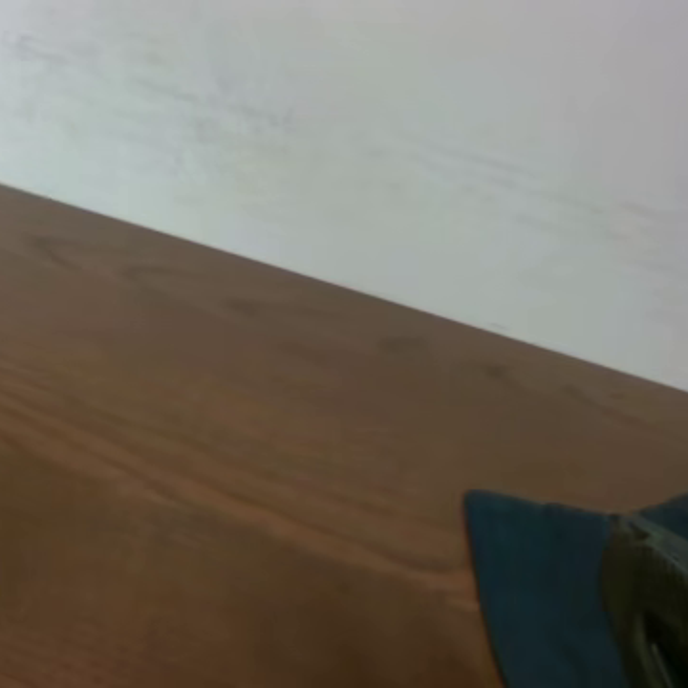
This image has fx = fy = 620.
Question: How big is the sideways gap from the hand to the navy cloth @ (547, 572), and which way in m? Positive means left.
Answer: -0.144

